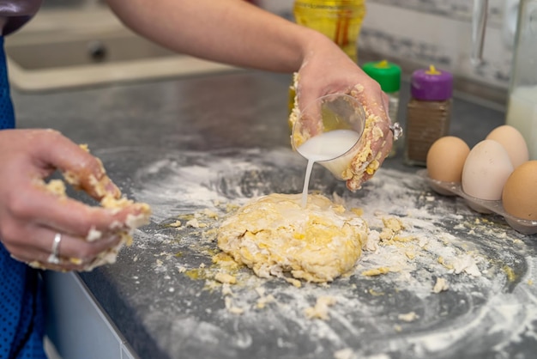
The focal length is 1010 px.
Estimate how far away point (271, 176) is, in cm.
106.1
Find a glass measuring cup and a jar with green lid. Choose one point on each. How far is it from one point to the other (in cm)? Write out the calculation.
Glass measuring cup: pixel (330, 131), depth ~ 96.8 cm
Jar with green lid: pixel (387, 86), depth ~ 108.1 cm
Offset in the image plane ~ 8.7 cm
Depth offset = 108.1 - 96.8 = 11.3 cm
Distance = sqrt(offset in the image plane**2 + depth offset**2) = sqrt(8.7**2 + 11.3**2) = 14.3 cm
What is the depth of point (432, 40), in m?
1.32
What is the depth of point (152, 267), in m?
0.87
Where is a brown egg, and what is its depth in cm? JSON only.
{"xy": [447, 159], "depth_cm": 97.7}
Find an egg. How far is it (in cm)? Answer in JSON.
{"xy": [486, 170], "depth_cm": 93.3}
